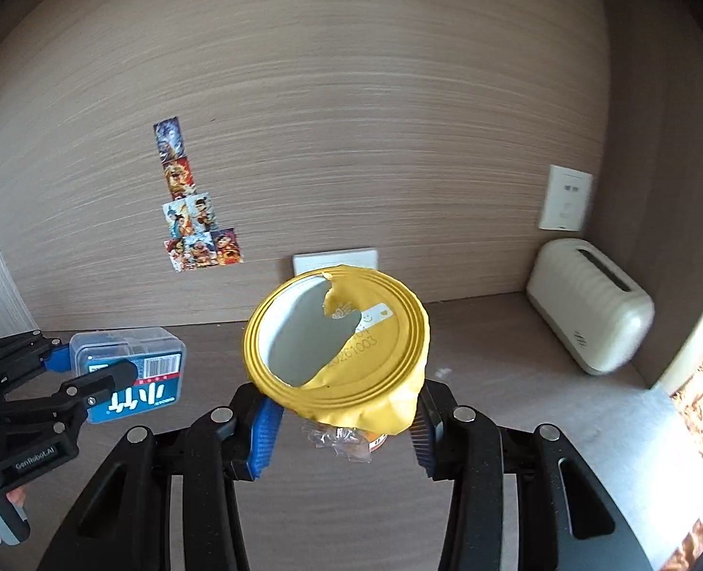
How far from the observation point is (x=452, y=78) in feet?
0.694

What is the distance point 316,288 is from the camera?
0.100 metres

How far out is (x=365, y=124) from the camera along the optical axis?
23.4cm

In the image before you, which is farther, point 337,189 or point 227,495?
point 337,189

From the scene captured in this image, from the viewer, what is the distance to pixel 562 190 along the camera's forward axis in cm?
28.4

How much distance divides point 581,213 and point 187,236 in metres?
0.490

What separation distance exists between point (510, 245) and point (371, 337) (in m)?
0.316

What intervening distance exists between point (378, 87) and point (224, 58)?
0.450ft

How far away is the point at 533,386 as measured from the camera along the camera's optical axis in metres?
0.247

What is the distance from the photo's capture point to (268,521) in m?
0.158

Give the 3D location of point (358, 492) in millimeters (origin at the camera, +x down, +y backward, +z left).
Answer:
(154, -182, -6)

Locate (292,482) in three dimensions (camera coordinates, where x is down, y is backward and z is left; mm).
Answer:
(152, -187, 44)

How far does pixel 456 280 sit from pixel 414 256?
0.070 m

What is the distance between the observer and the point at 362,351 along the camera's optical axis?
83 millimetres

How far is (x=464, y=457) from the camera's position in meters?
0.063

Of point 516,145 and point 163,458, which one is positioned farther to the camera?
point 516,145

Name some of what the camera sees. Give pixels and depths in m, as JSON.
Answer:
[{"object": "wooden desk", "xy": [488, 371], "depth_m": 0.270}, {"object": "white appliance", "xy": [589, 304], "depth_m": 0.241}, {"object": "yellow cup", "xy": [337, 340], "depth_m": 0.090}]

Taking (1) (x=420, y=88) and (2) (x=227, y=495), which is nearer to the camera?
(2) (x=227, y=495)
